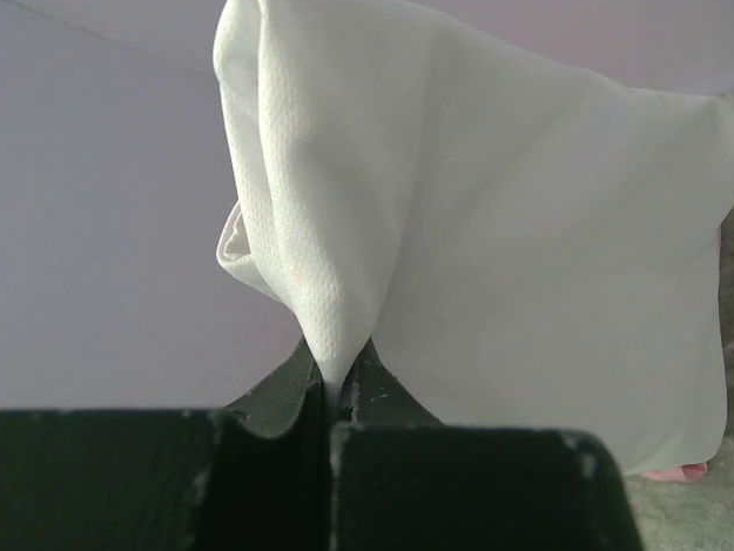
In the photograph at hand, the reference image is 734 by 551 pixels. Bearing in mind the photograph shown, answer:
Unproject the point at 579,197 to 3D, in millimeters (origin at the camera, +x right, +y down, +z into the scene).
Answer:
(80, -29, 173)

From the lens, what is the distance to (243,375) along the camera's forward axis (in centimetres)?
43.6

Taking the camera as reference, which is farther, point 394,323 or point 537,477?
point 394,323

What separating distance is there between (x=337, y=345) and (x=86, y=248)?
13.56 inches

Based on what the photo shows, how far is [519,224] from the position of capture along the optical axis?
166mm

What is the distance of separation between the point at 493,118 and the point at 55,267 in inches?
13.83

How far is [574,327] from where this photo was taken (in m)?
0.18

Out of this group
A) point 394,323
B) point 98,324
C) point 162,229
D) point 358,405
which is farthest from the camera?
point 162,229

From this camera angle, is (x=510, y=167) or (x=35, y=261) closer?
(x=510, y=167)

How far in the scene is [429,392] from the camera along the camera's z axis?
6.15 inches

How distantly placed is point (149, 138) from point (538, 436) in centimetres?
42.6

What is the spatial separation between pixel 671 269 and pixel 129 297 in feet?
1.24

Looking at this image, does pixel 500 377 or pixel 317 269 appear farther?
pixel 500 377

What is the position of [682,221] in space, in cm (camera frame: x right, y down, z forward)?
(13.2, -2.3, 19.2)

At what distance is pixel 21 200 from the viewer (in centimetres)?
34.1

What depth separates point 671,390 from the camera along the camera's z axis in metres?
0.20

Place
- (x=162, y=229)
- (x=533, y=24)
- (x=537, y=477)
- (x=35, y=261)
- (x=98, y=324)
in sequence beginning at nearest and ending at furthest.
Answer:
(x=537, y=477)
(x=533, y=24)
(x=35, y=261)
(x=98, y=324)
(x=162, y=229)

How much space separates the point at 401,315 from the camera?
15.2cm

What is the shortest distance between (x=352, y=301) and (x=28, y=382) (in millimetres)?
361

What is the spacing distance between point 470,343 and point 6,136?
0.37 m

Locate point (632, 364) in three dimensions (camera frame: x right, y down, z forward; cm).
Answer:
(11.0, 3.7, 19.0)

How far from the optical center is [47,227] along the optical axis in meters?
0.35

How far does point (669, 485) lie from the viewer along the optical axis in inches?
11.27
